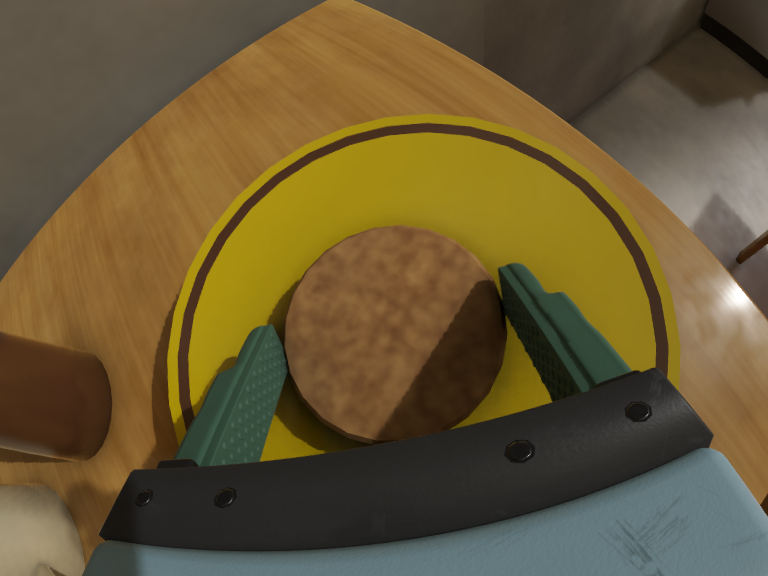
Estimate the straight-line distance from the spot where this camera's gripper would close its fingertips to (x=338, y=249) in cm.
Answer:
3.7

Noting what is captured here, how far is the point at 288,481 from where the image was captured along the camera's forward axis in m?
0.06

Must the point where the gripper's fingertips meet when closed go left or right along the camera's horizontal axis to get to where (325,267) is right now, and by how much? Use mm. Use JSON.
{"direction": "left", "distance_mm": 26}

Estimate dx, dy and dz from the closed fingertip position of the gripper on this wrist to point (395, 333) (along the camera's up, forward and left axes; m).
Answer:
(-0.006, -0.003, -0.003)

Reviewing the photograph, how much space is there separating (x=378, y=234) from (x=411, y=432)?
0.08 m

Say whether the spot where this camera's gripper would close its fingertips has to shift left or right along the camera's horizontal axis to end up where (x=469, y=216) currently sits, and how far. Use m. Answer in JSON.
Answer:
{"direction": "right", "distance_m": 0.039}

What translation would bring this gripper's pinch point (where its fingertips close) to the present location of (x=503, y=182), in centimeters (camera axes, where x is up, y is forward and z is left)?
(6.3, 3.2, -5.7)

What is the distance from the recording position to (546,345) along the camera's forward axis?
0.319ft

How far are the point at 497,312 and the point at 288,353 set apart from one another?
83mm

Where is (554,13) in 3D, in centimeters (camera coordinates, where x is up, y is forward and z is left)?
(60.1, 66.9, -37.3)

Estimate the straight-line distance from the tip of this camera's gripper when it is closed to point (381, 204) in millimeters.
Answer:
67

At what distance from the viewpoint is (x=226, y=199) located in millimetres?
258

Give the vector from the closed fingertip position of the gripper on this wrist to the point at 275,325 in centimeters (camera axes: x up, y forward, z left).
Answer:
(-0.6, 2.8, 5.2)

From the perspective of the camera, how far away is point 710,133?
1.08 m

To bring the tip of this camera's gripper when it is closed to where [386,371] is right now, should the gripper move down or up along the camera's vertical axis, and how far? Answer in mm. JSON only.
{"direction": "down", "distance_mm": 19}

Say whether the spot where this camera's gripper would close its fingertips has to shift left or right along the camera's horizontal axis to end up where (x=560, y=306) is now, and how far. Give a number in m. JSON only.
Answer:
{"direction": "right", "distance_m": 0.050}

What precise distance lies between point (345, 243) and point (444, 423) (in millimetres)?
83

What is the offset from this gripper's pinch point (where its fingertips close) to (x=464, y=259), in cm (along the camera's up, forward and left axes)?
(2.3, 0.3, -3.0)

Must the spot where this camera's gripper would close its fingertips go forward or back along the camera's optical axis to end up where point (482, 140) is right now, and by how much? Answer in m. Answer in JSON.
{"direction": "forward", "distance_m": 0.038}

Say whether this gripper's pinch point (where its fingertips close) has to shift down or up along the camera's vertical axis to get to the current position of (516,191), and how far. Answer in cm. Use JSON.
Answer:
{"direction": "up", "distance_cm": 5.9}
